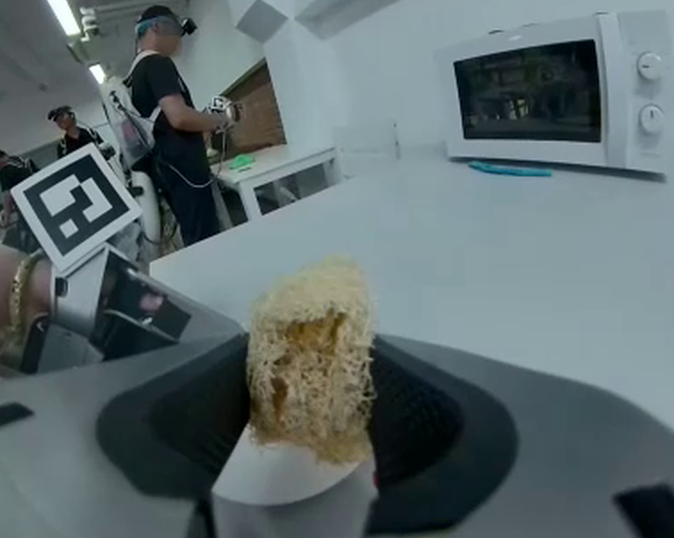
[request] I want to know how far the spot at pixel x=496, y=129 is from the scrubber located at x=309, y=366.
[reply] Approximately 53.9cm.
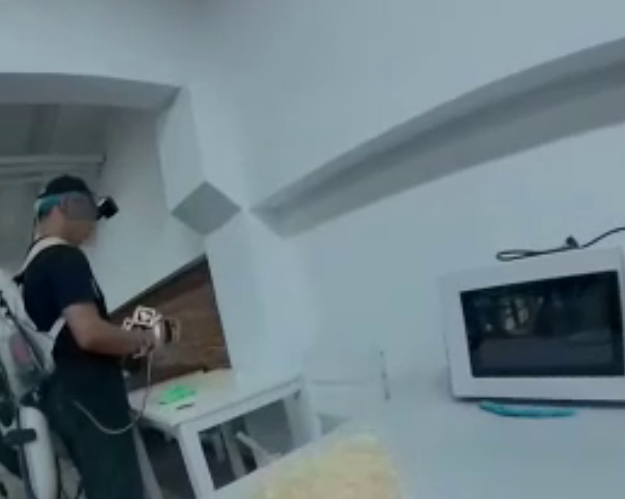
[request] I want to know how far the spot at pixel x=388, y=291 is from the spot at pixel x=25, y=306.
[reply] Approximately 121.3cm.
